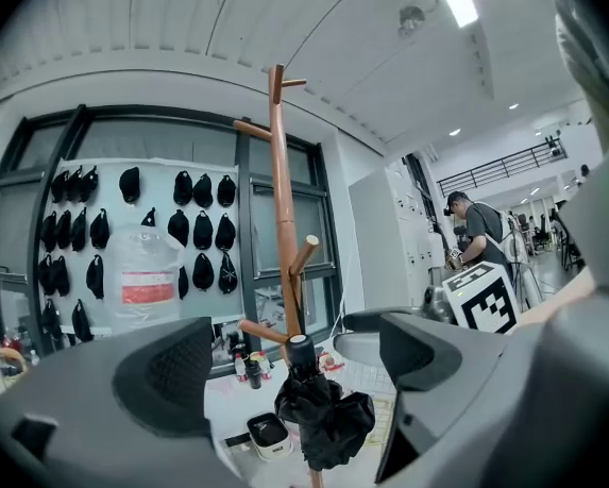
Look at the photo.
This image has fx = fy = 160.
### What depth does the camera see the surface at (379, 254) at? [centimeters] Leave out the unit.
124.9

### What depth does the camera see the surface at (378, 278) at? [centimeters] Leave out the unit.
126.6

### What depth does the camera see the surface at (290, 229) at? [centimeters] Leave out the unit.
26.4

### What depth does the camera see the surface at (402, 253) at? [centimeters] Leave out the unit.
108.7

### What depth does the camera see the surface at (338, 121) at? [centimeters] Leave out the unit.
157.8

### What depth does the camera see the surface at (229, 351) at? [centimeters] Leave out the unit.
107.0

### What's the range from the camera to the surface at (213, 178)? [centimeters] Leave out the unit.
111.0

